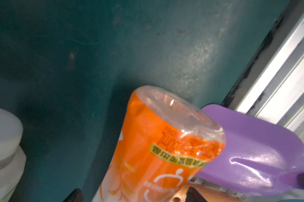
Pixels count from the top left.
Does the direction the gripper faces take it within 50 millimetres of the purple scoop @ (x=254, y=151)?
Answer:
No
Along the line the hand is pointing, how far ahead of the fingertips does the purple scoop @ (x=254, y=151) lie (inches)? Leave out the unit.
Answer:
0.9
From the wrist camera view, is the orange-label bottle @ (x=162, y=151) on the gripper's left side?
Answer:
No
